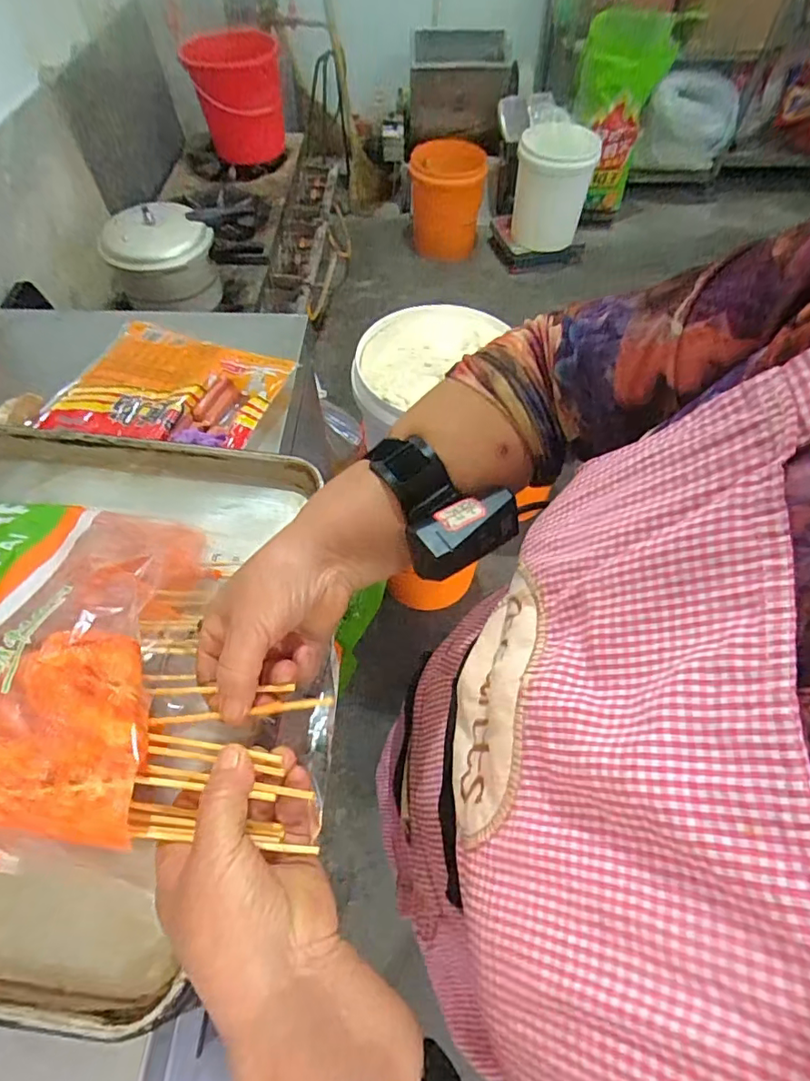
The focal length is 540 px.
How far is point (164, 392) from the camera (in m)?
0.729
